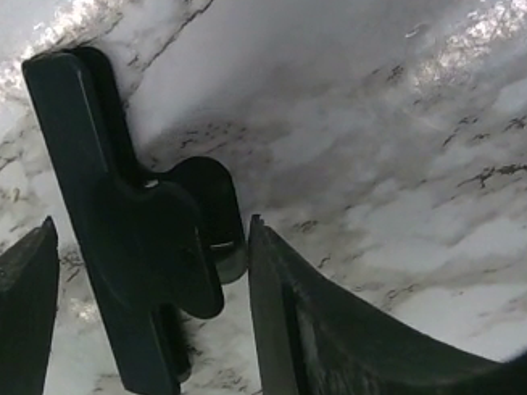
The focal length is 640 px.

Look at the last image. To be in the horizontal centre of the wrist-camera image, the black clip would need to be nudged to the right.
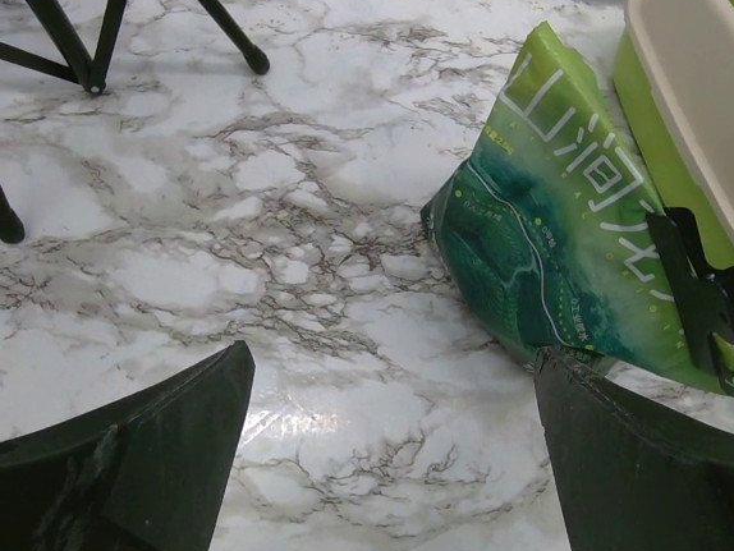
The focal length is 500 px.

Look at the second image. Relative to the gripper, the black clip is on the right.
